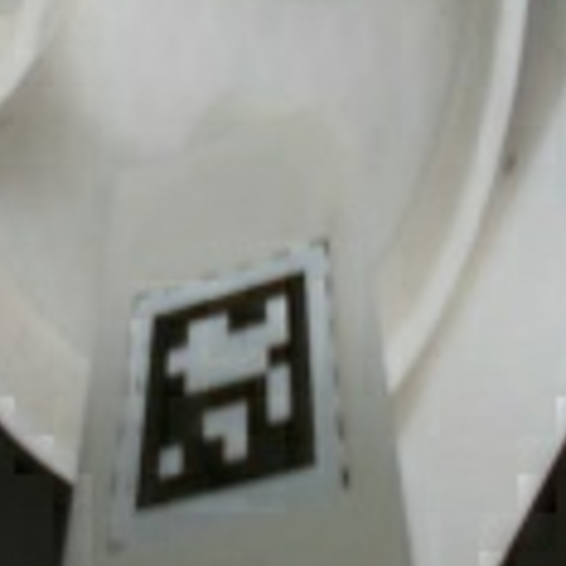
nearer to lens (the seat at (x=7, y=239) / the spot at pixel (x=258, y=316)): spot at pixel (x=258, y=316)
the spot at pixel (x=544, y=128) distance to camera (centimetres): 11.7
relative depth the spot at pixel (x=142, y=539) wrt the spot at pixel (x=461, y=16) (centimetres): -5.1
